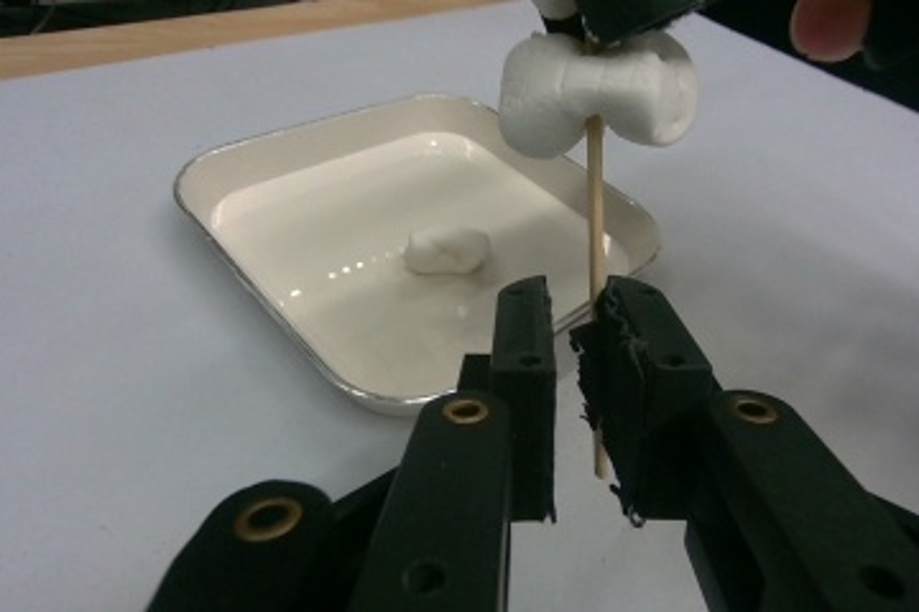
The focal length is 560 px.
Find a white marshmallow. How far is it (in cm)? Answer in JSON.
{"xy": [445, 248], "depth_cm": 21.2}
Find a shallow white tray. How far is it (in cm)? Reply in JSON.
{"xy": [310, 197], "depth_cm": 23.7}
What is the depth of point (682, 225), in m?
0.270
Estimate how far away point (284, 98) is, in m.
0.294
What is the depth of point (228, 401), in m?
0.168
